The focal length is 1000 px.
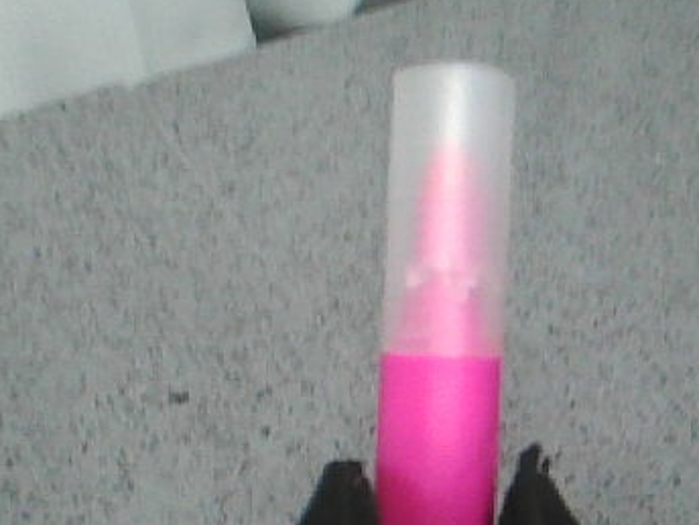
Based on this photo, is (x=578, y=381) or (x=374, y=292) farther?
(x=374, y=292)

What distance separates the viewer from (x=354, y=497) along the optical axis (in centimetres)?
10.3

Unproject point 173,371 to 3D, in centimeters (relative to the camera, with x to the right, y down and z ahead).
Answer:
(-5.4, 3.4, 31.9)

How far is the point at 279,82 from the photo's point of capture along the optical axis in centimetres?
42.7

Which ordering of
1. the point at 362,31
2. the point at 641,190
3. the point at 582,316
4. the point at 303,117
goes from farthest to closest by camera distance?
the point at 362,31 → the point at 303,117 → the point at 641,190 → the point at 582,316

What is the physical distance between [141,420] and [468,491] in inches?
8.54

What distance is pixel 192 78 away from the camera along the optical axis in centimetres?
42.9

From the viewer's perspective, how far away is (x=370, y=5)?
0.52 m

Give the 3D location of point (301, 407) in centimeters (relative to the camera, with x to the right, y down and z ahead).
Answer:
(-1.4, 4.4, 30.9)

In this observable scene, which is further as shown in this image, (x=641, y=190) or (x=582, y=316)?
(x=641, y=190)

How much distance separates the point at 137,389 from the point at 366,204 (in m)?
0.11

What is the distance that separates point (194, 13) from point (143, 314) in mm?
147

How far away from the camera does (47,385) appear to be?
315 mm

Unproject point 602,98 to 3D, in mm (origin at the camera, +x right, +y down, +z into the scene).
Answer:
(108, -70, 420)

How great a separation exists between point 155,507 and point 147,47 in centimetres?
20.6

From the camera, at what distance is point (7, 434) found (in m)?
0.30

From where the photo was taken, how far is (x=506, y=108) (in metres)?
0.11

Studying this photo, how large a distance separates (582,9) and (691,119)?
3.65 inches

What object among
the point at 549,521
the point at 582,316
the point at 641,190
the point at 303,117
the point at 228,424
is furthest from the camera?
the point at 303,117

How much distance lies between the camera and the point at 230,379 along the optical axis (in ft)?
1.04

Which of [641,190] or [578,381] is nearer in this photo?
[578,381]

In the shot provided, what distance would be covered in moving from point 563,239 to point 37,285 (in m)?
0.18

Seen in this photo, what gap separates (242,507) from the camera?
28.5 centimetres
